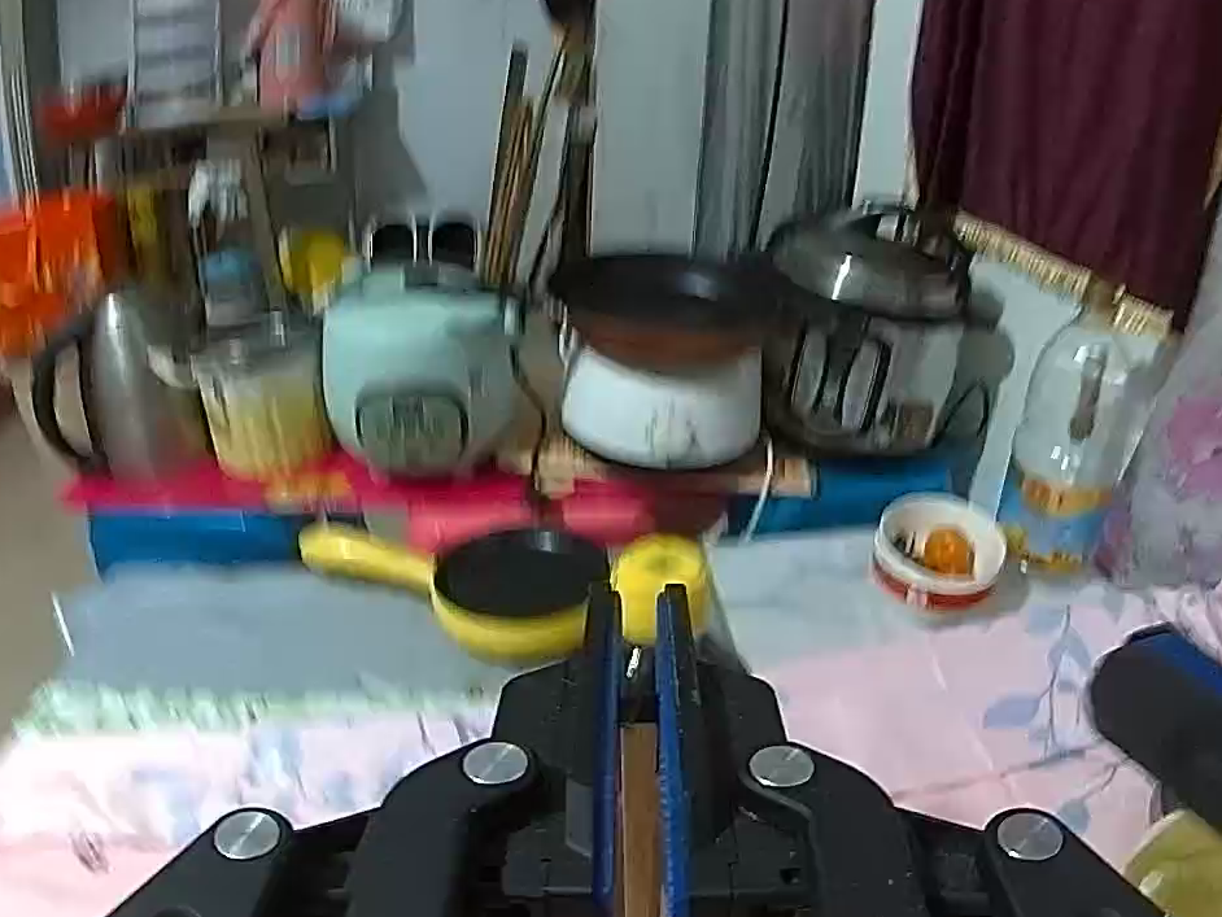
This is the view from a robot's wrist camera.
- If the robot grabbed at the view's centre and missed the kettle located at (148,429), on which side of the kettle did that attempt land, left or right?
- Right
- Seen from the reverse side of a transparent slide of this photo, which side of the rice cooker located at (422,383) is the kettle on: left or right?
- Right
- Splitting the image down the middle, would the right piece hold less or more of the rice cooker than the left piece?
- Less
